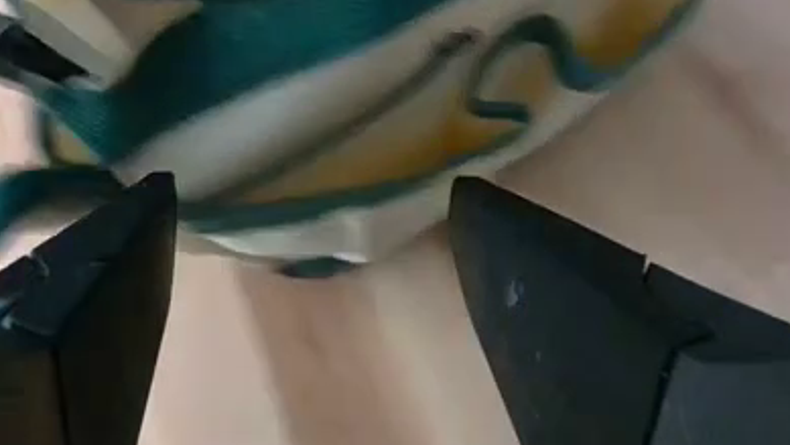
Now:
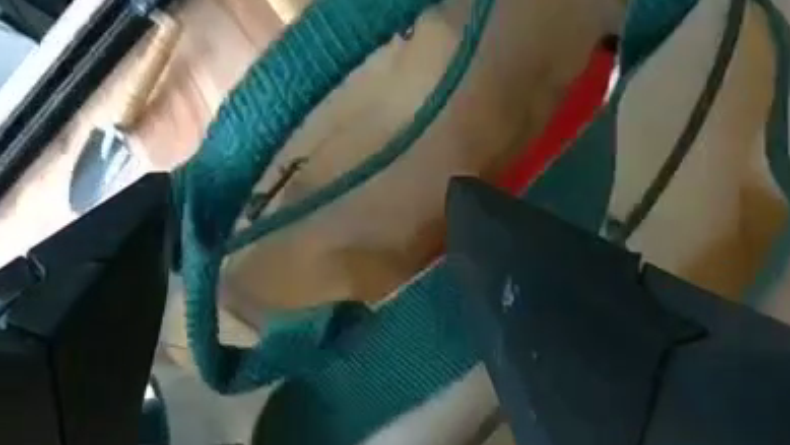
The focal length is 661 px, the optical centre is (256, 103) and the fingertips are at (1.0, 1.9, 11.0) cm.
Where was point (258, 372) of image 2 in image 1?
out of view
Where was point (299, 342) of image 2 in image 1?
out of view
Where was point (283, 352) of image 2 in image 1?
out of view
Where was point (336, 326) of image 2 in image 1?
out of view
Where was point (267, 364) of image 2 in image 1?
out of view
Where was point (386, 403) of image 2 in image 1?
[299, 53]
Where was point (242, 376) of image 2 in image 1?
out of view
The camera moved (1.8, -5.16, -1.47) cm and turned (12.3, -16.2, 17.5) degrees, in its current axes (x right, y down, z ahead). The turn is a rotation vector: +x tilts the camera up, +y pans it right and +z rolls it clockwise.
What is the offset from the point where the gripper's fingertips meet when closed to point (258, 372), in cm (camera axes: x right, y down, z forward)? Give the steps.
Same point in image 1: out of view, so can't triangulate
Depth ≈ 13.3 cm
Right of the camera = (x - centre x) · depth / focal length = (258 - 256) · 13.3 / 661 = 0.0 cm
Down from the camera = (y - centre y) · depth / focal length = (372 - 103) · 13.3 / 661 = 5.4 cm
From the fingertips = (right, down, depth) - fingertips = (0.0, 5.4, 13.3) - (1.0, 1.9, 11.0) = (-1.0, 3.5, 2.3) cm
Between the fingers? no
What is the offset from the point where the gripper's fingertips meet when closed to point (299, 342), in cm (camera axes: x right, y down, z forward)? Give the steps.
Same point in image 1: out of view, so can't triangulate
Depth ≈ 13.4 cm
Right of the camera = (x - centre x) · depth / focal length = (299 - 256) · 13.4 / 661 = 0.9 cm
Down from the camera = (y - centre y) · depth / focal length = (342 - 103) · 13.4 / 661 = 4.8 cm
From the fingertips = (right, down, depth) - fingertips = (0.9, 4.8, 13.4) - (1.0, 1.9, 11.0) = (-0.1, 2.9, 2.4) cm
Between the fingers? no
